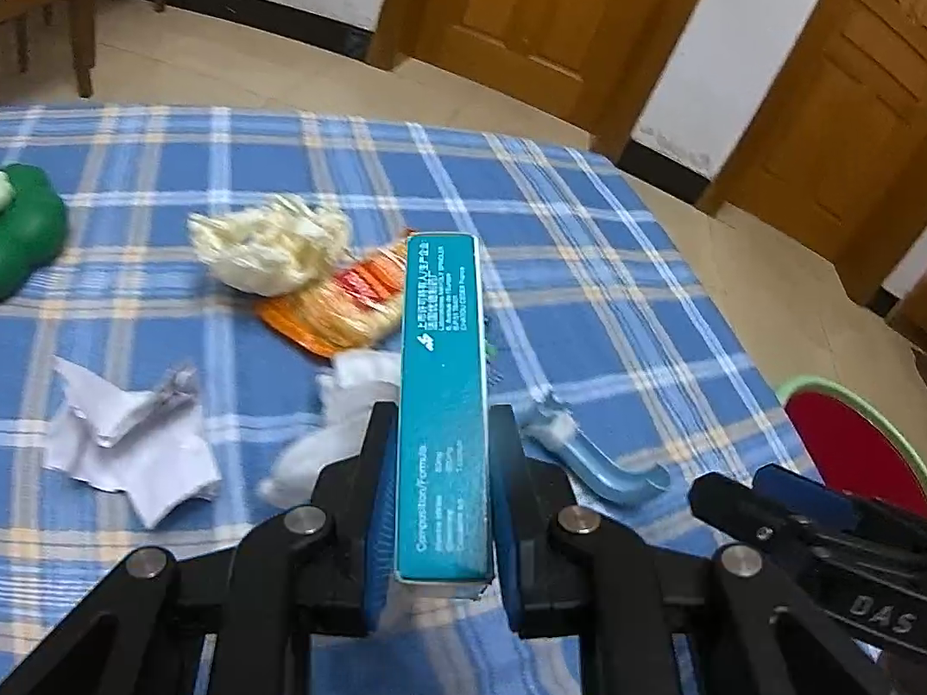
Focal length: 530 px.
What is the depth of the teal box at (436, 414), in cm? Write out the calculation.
Actual span ≈ 1.9 cm
Endpoints: (400, 414), (487, 414)
Span in the image = 487 − 400 = 87 px
Depth = focal length × actual span / span in the image = 530 × 1.9 / 87 = 11.6 cm
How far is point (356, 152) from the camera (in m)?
0.36
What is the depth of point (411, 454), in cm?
10.8
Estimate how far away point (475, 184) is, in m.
0.38
